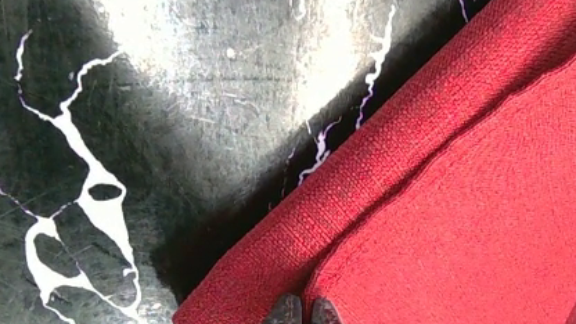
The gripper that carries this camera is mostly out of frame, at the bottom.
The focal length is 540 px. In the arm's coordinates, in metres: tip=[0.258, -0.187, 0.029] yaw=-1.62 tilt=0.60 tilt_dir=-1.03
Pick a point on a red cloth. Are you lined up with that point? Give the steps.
Red cloth: at (526, 209)
Where the gripper would land, going straight down: (279, 272)
Error right in the image ≈ 0.086 m
Error up in the image ≈ 0.007 m
Image right, in the arm's axes = (cos(yaw), sin(yaw)) = (cos(-1.62), sin(-1.62)) = (-0.049, -0.999)
Image up, in the arm's axes = (-sin(yaw), cos(yaw)) = (0.999, -0.049)
Move = error right * image right + error up * image up = 0.086 * (-0.049, -0.999) + 0.007 * (0.999, -0.049) = (0.003, -0.086) m
Target = tip + move = (0.258, -0.187) + (0.003, -0.086) = (0.261, -0.273) m
Length of the move = sqrt(0.003^2 + (-0.086)^2) = 0.086 m
Lined up (within 0.02 m)? 0.086 >= 0.02, so no
